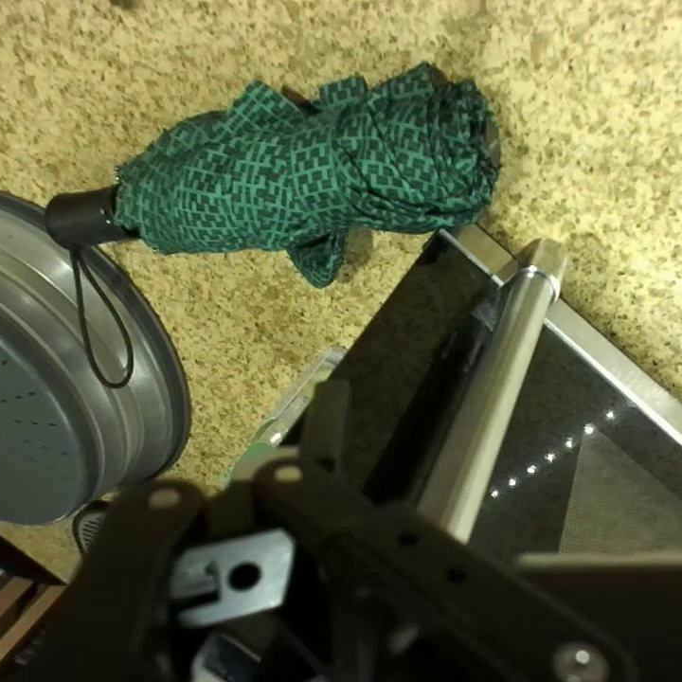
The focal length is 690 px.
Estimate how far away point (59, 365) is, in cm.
43.3
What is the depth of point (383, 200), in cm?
30.1
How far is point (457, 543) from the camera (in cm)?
9.1
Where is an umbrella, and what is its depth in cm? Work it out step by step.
Position in the image: (314, 174)
Opposite edges: (261, 83), (280, 250)
Size in pixels = √((280 − 261)² + (250 − 83)²) = 168 px
Actual size ≈ 8.1 cm
Distance from the camera = focal length × actual size / size in pixels = 690 × 8.1 / 168 = 33.3 cm
